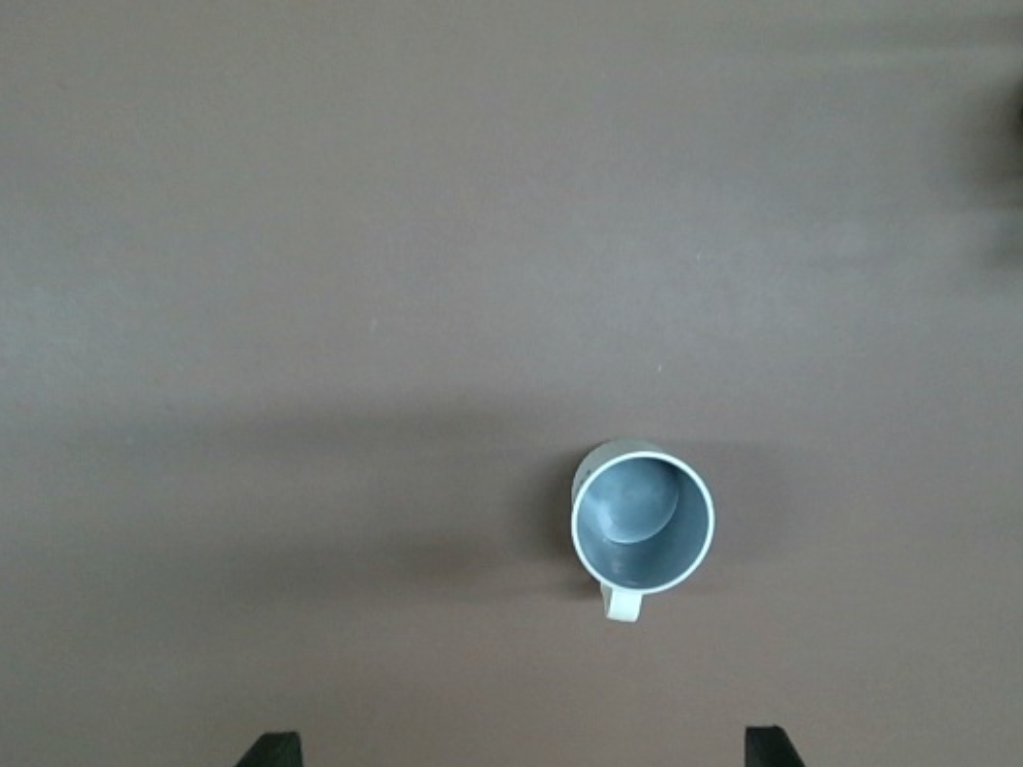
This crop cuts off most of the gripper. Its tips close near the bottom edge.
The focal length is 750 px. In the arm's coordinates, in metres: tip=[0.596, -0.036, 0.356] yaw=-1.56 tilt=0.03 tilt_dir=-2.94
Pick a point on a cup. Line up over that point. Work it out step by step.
Cup: at (642, 508)
Where the gripper would land: (552, 480)
Gap right in the image ≈ 0.062 m
Gap up in the image ≈ -0.021 m
Image right, in the arm's axes = (cos(yaw), sin(yaw)) = (cos(-1.56), sin(-1.56)) = (0.011, -1.000)
Image up, in the arm's axes = (-sin(yaw), cos(yaw)) = (1.000, 0.011)
Move = gap right * image right + gap up * image up = 0.062 * (0.011, -1.000) + (-0.021) * (1.000, 0.011) = (-0.020, -0.062) m
Target = tip + move = (0.596, -0.036) + (-0.020, -0.062) = (0.576, -0.098) m
Length of the move = sqrt((-0.020)^2 + (-0.062)^2) = 0.065 m
Lined up to begin with (within 0.02 m)? 0.065 >= 0.02, so no
